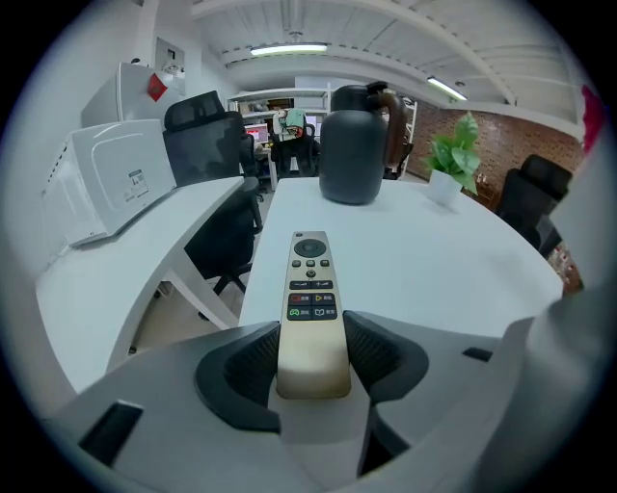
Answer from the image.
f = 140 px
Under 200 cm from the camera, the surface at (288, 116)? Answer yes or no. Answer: yes
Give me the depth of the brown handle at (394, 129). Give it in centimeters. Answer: about 15.5 cm
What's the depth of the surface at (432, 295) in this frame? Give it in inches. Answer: about 4.8 in
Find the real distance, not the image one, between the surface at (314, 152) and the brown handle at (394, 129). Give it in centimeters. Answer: about 178.1 cm
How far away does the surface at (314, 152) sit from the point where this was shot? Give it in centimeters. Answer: about 164.2 cm
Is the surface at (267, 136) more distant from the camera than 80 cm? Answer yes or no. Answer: yes
